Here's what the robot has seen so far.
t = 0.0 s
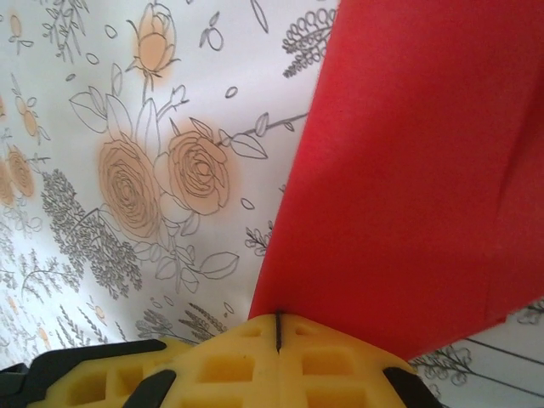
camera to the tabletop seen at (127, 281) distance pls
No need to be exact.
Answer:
6 inches.
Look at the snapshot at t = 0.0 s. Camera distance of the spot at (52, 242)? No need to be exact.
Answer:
7 inches.
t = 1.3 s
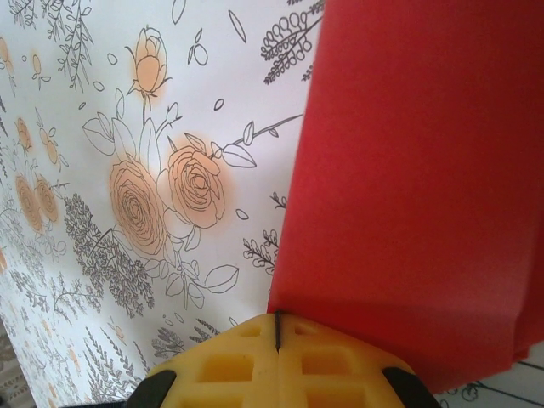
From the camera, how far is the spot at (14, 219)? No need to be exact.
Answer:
10 inches.
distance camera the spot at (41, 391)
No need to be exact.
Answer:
17 inches.
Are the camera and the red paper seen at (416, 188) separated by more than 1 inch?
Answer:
Yes.
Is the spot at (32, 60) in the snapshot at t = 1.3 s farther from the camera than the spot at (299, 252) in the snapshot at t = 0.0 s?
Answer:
Yes.
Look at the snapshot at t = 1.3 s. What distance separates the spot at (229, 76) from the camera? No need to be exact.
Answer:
3 inches.
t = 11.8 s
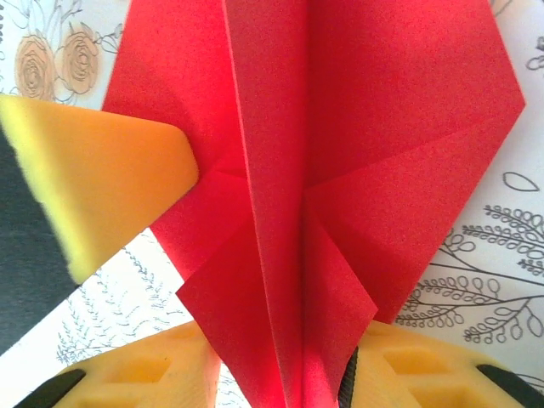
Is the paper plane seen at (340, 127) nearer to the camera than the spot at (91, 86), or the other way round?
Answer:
The paper plane seen at (340, 127).
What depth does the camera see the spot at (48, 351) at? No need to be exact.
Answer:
8 inches.
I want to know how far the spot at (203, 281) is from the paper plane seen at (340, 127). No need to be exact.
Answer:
2 inches.
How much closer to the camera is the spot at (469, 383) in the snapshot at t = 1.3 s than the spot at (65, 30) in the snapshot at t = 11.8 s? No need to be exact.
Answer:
3 inches.
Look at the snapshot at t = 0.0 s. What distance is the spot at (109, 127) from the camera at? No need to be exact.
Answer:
5 inches.
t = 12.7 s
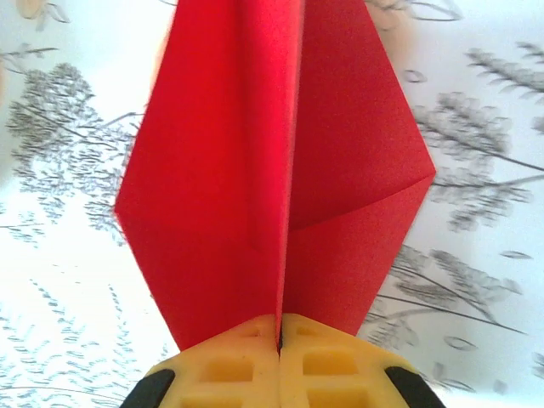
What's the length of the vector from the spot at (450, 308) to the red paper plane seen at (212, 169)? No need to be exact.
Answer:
3 inches.
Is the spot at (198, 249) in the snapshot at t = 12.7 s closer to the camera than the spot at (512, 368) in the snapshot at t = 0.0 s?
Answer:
No.
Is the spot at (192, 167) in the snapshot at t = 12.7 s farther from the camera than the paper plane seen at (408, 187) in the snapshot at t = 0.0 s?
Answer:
Yes.
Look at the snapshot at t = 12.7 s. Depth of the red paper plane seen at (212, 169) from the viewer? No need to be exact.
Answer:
3 inches.
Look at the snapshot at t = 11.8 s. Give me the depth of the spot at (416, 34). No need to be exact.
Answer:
3 inches.
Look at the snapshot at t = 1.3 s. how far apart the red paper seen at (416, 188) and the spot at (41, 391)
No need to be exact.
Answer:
22 inches.
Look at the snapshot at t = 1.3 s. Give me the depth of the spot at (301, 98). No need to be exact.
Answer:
3 inches.
